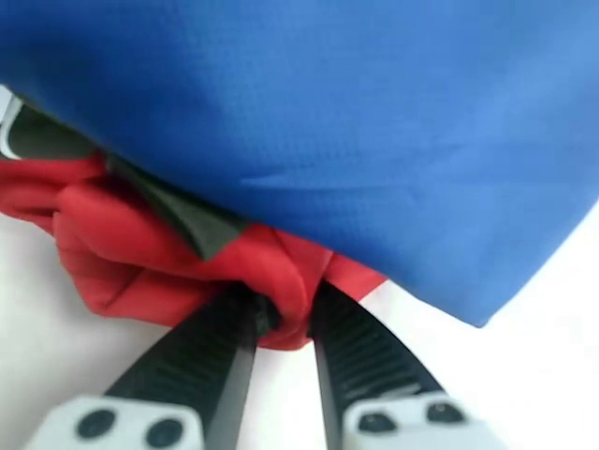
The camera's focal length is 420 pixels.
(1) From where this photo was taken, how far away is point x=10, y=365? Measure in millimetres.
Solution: Point x=10, y=365 sits about 127 millimetres away.
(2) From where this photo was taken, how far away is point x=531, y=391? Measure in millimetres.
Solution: It's about 140 millimetres away.
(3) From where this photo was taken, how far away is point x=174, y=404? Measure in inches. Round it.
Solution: About 3 inches from the camera.
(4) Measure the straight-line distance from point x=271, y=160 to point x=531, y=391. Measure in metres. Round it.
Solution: The distance is about 0.12 metres.
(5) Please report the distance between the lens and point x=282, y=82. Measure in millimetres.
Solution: I'd estimate 72 millimetres.
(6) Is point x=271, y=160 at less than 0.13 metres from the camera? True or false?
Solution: true
